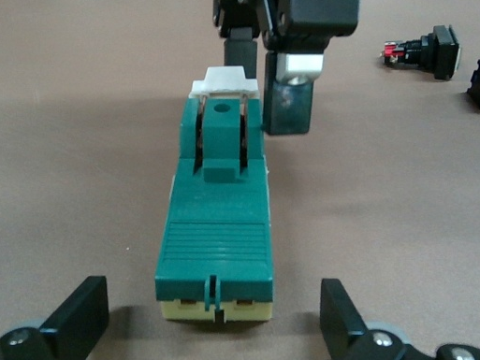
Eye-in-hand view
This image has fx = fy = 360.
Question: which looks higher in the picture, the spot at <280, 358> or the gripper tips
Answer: The gripper tips.

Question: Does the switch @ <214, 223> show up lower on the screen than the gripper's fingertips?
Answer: No.

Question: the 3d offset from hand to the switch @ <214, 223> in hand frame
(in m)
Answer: 0.001 m to the right; 0.038 m up; 0.012 m back.

